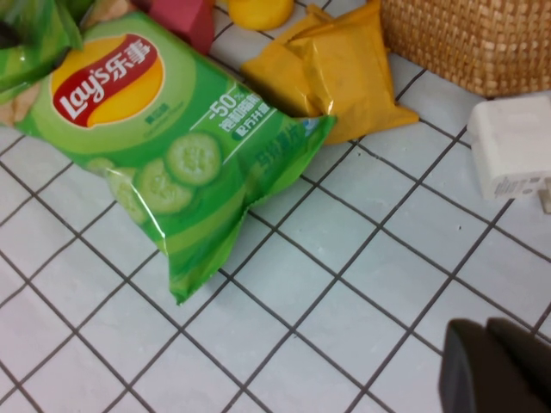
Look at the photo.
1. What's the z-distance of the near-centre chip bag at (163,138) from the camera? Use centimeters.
29.1 cm
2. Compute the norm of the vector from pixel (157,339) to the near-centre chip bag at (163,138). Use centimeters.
11.2 cm
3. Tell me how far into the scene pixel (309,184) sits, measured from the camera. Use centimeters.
32.9 cm
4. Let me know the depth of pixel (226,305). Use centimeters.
29.8 cm
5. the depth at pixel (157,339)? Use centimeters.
29.4 cm
